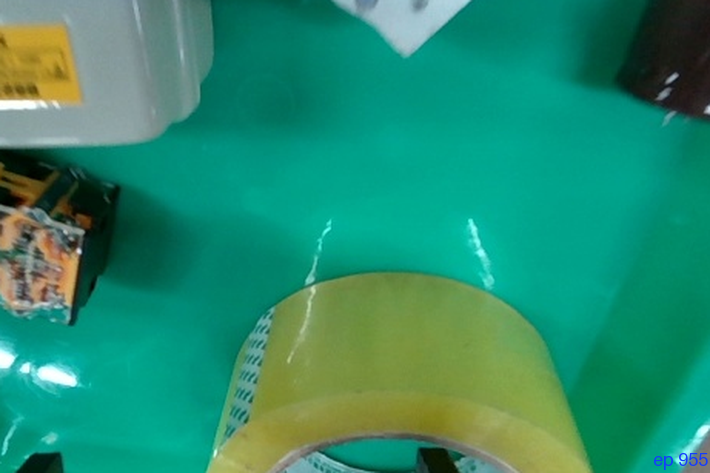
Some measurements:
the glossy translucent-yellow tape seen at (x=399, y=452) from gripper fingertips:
80 mm
